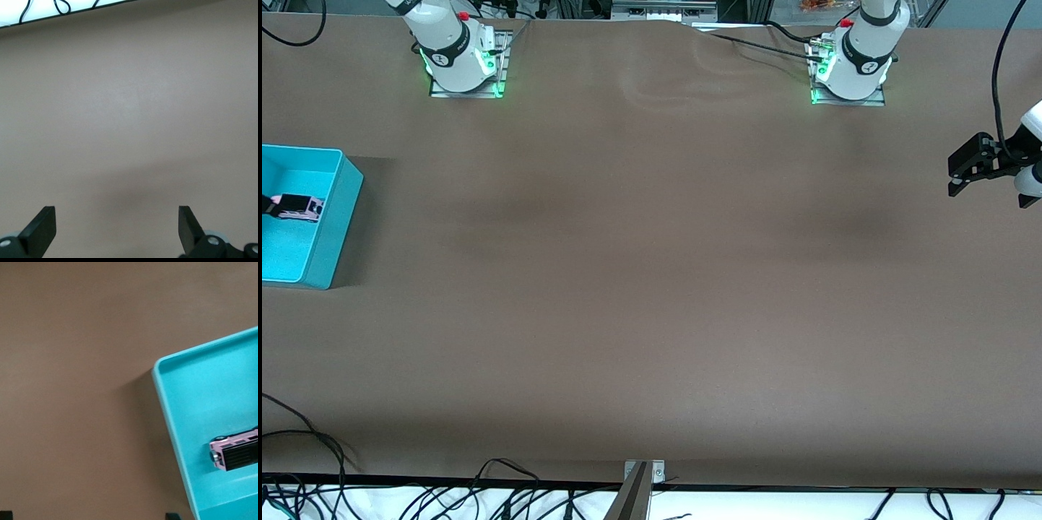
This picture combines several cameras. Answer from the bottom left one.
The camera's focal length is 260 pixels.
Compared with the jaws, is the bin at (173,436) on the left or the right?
Right.

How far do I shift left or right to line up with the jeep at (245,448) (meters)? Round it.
Right by 0.25 m.

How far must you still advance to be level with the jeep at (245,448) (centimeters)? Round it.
Approximately 27 cm.

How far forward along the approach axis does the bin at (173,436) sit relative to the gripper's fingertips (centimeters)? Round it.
Approximately 27 cm.

